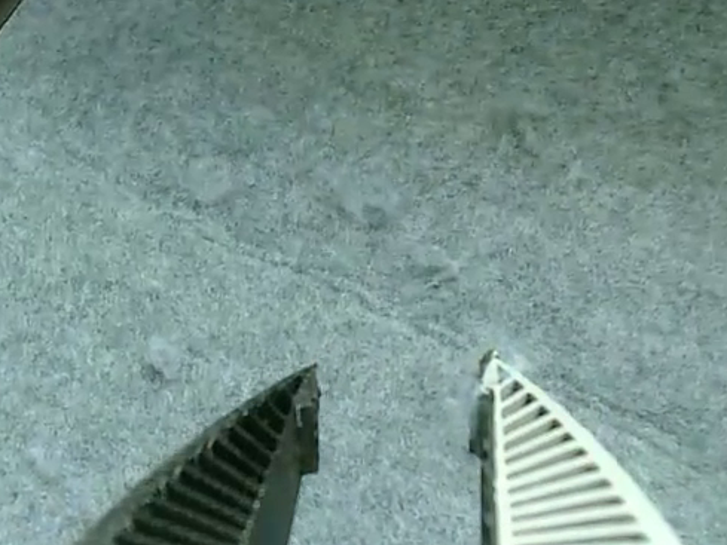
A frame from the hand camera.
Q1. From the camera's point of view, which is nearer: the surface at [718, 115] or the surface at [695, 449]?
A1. The surface at [695, 449]

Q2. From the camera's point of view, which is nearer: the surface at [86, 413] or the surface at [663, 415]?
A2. The surface at [663, 415]

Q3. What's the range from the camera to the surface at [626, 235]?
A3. 24.9 centimetres

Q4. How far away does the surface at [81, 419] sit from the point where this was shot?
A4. 27.4 centimetres

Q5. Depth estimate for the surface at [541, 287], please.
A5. 25.0 centimetres

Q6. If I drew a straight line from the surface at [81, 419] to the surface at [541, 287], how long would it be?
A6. 19.2 centimetres

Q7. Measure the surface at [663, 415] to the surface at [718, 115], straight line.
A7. 11.6 centimetres

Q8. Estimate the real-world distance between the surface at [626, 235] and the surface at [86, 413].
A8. 22.4 centimetres

